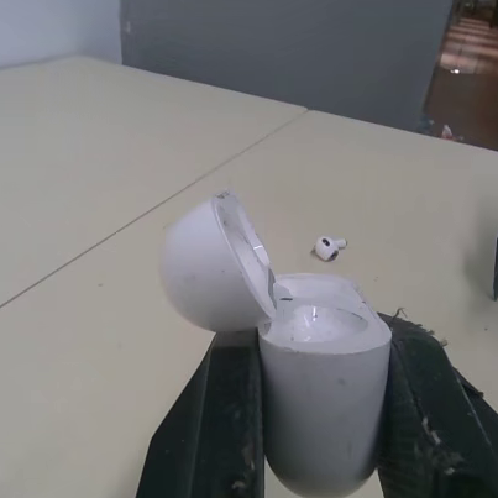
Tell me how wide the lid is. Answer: 18 mm
